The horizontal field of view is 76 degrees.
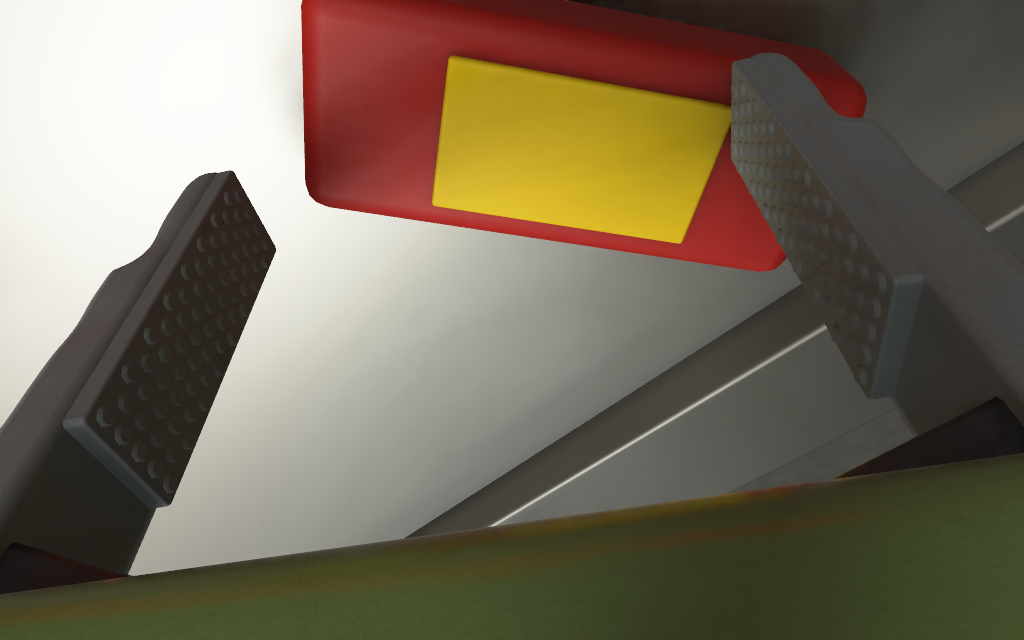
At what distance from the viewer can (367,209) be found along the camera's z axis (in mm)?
153

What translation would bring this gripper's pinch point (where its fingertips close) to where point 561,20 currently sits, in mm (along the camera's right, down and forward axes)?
(16, -27, -9)

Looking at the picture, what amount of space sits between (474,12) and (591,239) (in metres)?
0.057

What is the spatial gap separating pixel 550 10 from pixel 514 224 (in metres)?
0.046

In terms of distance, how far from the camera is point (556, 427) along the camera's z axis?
247 millimetres

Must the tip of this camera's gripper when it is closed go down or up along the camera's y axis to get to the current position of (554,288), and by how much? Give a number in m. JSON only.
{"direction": "down", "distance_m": 0.024}

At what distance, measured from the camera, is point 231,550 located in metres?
0.300

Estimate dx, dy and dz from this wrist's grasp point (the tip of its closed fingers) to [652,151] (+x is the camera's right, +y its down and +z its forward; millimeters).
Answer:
(36, -3, -1)

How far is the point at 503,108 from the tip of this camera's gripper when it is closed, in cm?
1.3

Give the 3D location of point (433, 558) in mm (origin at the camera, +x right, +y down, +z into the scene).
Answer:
(-6, 18, 49)

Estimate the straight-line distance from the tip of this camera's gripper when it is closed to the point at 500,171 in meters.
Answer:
0.004

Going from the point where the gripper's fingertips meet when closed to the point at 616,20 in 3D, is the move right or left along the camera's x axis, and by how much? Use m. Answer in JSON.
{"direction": "right", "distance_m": 0.029}

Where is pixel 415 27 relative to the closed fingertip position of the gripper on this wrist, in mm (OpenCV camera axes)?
(-12, -23, -15)

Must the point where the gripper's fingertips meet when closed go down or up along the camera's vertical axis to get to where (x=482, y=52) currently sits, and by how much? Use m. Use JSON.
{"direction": "up", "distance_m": 0.019}

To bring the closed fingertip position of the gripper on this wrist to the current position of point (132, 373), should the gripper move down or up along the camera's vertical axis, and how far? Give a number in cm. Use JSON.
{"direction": "down", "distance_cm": 4.2}

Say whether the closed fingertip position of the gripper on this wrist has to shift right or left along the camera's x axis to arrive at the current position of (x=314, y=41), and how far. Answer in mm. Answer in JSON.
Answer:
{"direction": "left", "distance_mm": 32}

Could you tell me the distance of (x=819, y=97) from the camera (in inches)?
4.41

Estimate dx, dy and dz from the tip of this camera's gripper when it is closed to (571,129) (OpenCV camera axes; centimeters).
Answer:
(1.9, -0.6, -0.4)

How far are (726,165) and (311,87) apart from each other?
0.296ft

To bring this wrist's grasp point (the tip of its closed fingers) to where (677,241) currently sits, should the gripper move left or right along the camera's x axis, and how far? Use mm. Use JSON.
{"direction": "right", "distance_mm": 46}
